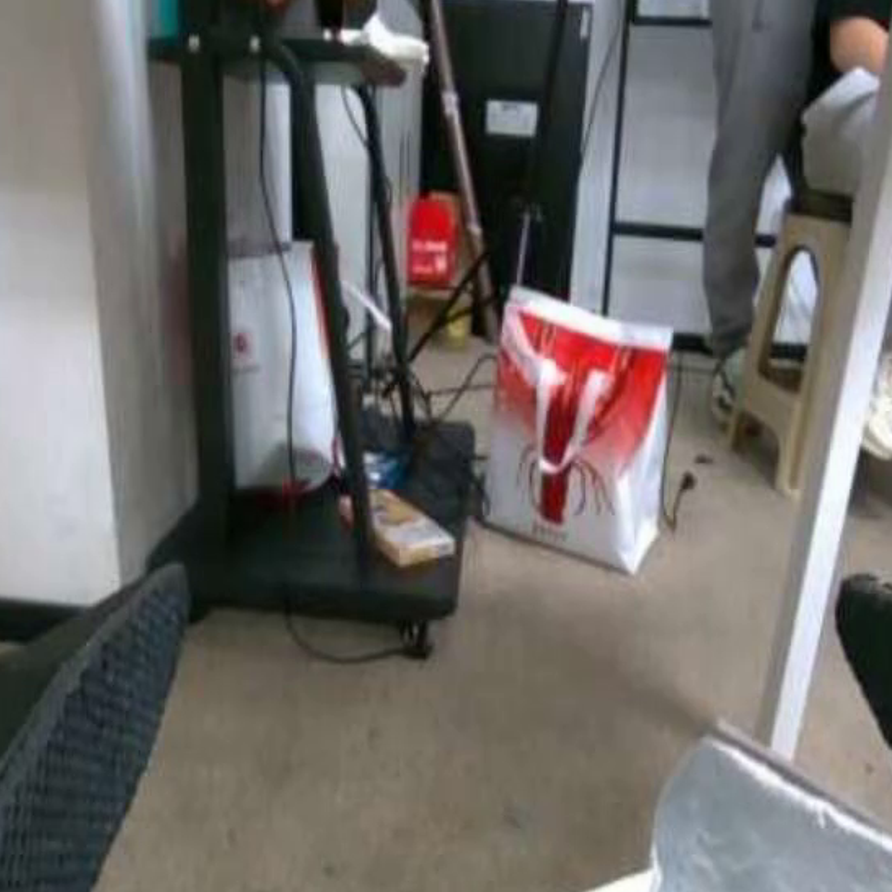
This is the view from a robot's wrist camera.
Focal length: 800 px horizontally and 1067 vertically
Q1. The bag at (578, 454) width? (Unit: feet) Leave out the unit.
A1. 0.9

